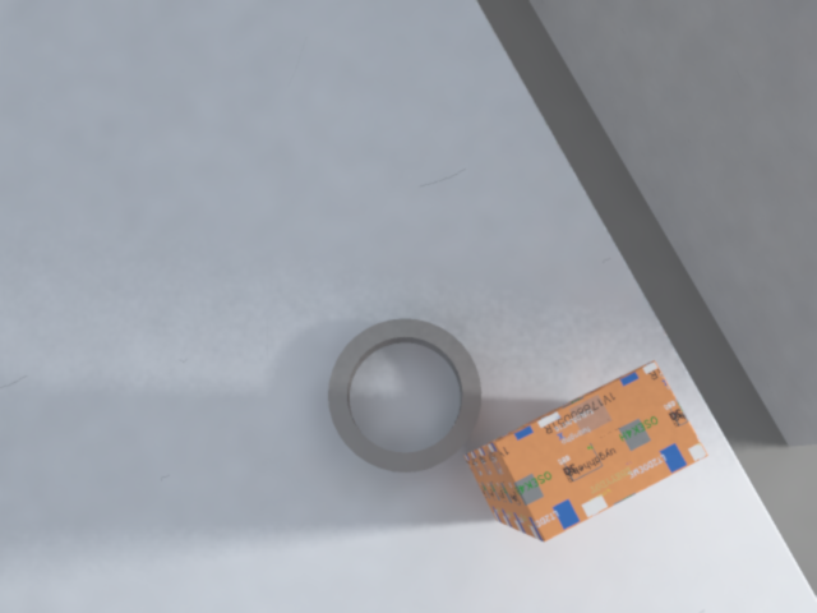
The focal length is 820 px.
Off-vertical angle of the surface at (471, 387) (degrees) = 90
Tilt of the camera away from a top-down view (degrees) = 12
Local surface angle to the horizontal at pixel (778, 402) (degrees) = 90
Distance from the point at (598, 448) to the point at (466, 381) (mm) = 184
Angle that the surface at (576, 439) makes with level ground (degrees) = 0
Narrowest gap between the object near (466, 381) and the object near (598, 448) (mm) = 5
